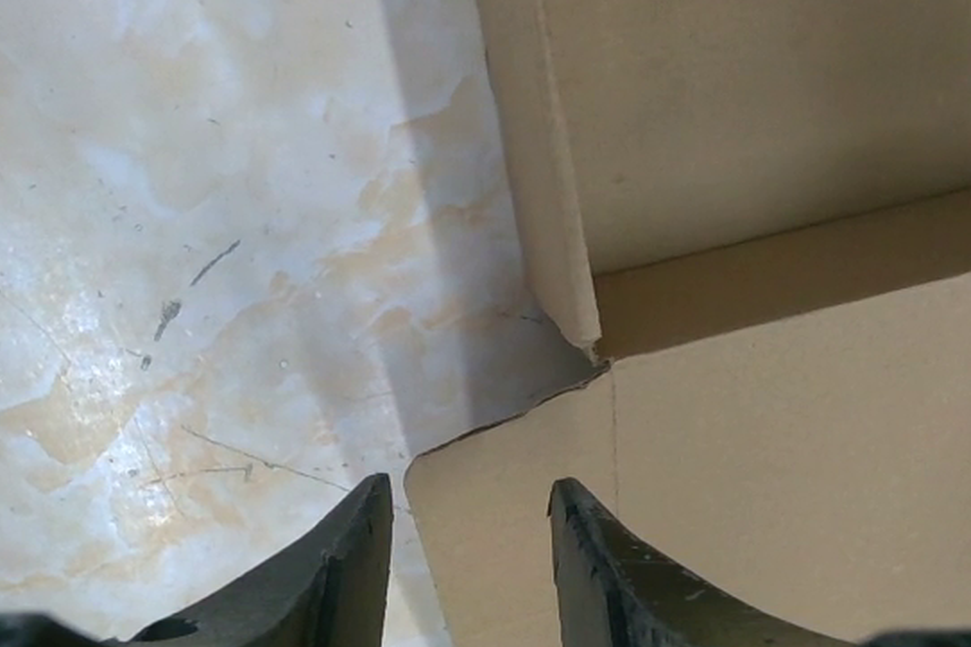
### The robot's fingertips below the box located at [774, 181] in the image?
yes

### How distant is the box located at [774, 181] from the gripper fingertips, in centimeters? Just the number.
15.2

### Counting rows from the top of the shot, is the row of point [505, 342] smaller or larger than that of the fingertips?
smaller

